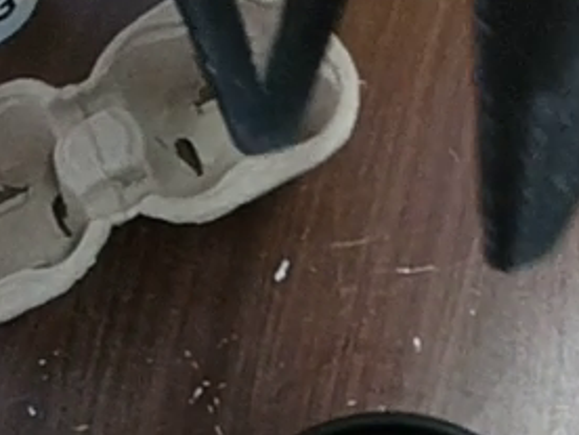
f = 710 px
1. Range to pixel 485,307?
approx. 0.29 metres
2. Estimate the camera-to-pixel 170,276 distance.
approx. 0.30 metres
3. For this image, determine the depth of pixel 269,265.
approx. 0.30 metres
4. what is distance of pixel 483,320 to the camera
approx. 0.28 metres
